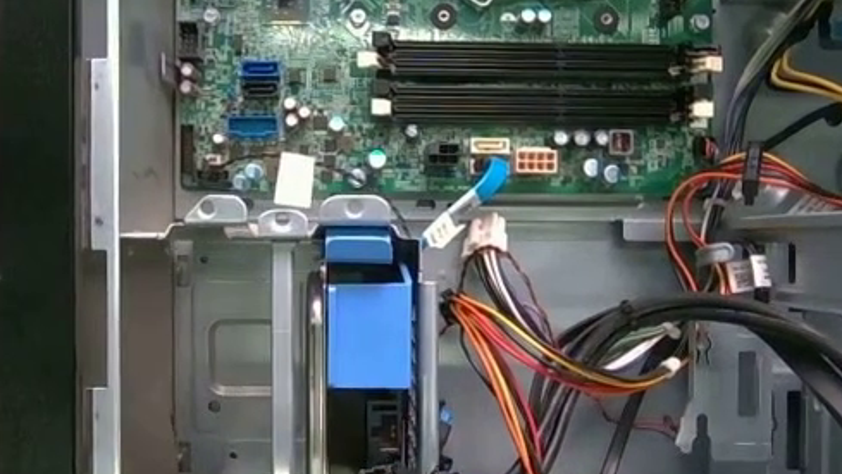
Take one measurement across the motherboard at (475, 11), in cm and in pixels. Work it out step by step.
True size ≈ 25.0 cm
Opposite edges: (176, 11), (711, 11)
Size in pixels = 711 - 176 = 535 px
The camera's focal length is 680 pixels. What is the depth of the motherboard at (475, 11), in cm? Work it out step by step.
Depth = focal length · true size / size in pixels = 680 · 25.0 / 535 = 31.8 cm
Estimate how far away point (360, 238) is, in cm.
16.7
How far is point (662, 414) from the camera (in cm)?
33.2
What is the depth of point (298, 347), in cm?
18.1
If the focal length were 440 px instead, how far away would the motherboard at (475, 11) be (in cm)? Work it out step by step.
Depth = focal length · true size / size in pixels = 440 · 25.0 / 535 = 20.6 cm
